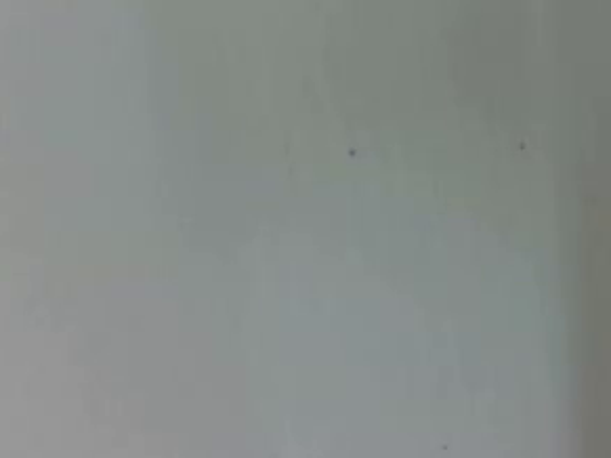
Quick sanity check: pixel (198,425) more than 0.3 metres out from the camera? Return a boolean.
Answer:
False
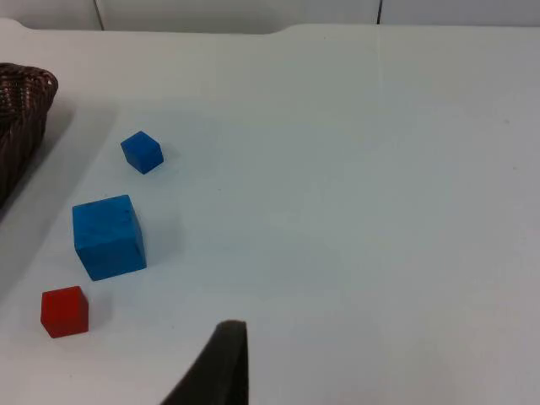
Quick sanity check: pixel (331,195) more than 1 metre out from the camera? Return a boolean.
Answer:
False
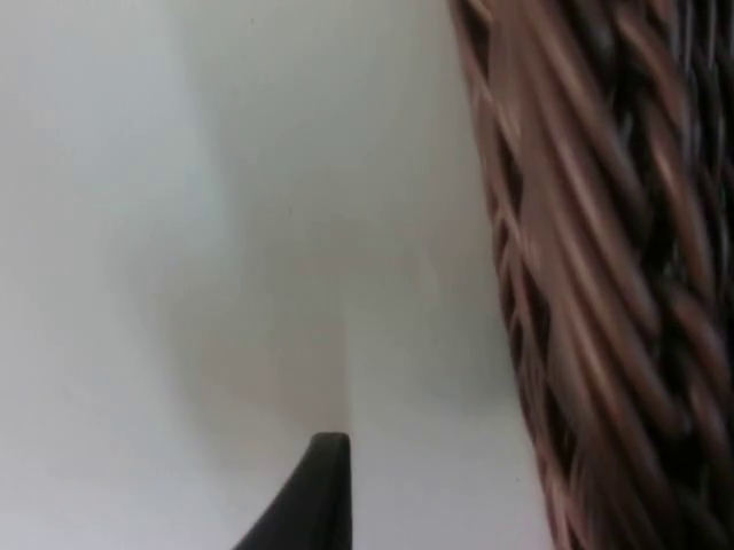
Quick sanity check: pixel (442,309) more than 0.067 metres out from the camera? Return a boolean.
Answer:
True
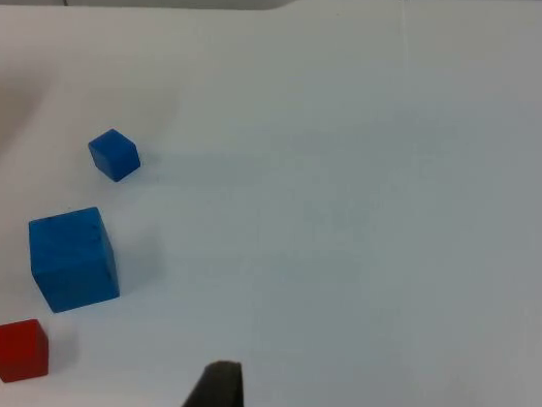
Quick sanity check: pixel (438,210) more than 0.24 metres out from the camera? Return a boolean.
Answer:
True
